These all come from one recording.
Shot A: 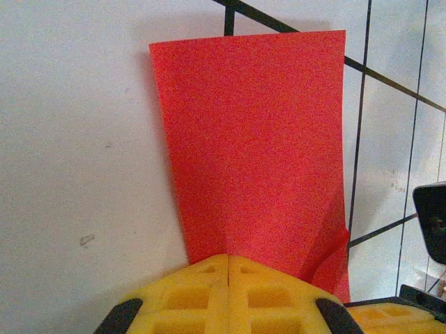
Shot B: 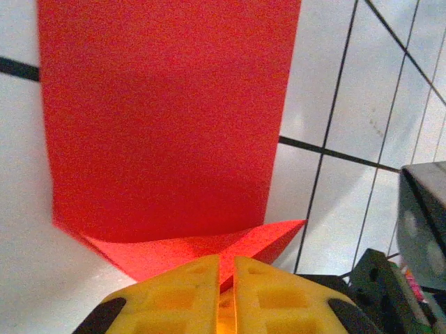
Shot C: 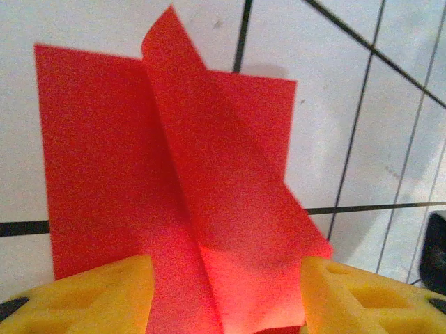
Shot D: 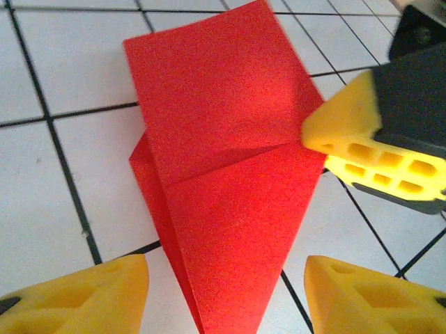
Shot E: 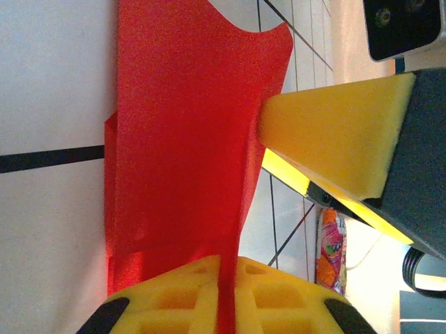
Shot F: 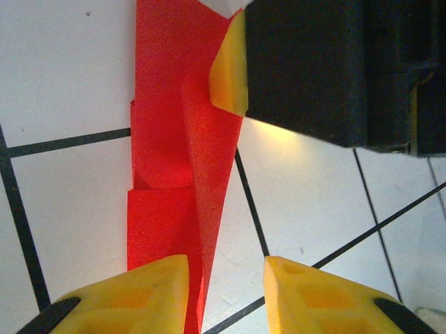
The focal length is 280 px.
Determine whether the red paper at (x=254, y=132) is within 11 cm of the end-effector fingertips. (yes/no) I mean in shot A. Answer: yes
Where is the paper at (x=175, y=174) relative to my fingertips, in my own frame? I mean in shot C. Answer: left by 1.8 cm; up by 2.7 cm; forward by 1.8 cm
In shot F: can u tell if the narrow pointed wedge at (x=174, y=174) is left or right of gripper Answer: left
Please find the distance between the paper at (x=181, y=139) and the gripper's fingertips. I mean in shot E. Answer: 5.2 cm
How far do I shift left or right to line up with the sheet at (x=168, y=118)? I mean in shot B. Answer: left by 2.1 cm
